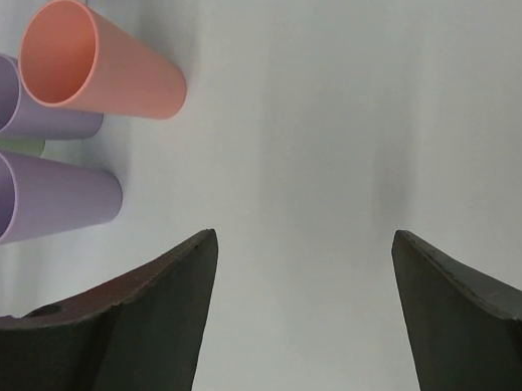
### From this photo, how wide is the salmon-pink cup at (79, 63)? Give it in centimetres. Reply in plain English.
The real-world width of the salmon-pink cup at (79, 63) is close to 7.4 cm.

